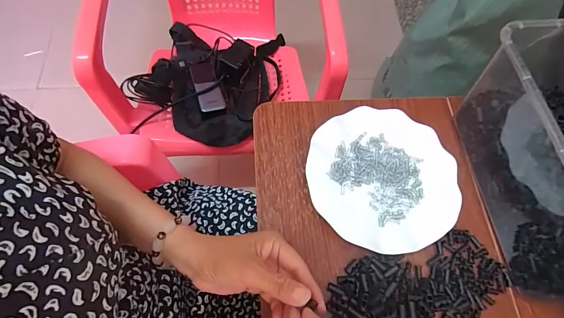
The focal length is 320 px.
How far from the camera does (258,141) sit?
0.429m

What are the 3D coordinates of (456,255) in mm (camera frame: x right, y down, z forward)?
(208, 114, 376)

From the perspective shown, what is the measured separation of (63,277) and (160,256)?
108mm

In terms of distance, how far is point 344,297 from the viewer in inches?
13.75

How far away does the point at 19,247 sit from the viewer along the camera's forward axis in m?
0.205

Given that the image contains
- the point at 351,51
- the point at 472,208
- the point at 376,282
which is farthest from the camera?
the point at 351,51

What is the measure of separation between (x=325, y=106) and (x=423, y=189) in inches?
6.77

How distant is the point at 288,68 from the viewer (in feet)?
2.436

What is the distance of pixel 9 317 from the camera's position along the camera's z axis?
0.626 feet

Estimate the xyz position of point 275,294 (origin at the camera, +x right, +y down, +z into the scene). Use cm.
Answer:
(-0.5, 12.1, 28.1)

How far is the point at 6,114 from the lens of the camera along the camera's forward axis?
279mm

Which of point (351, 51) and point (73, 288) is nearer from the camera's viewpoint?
point (73, 288)

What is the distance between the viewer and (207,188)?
0.540m

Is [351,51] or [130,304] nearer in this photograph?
[130,304]

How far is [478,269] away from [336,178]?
0.637 ft

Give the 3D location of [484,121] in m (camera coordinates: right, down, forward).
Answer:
(0.253, -0.047, 0.395)

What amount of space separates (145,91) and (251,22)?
310mm

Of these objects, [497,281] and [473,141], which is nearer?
[497,281]

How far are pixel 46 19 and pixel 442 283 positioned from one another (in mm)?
2162

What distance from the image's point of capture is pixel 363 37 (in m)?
1.249

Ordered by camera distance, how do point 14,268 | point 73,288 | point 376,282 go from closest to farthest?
point 14,268 → point 73,288 → point 376,282

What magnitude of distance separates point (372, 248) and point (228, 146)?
399 millimetres

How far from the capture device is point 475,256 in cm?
37.7
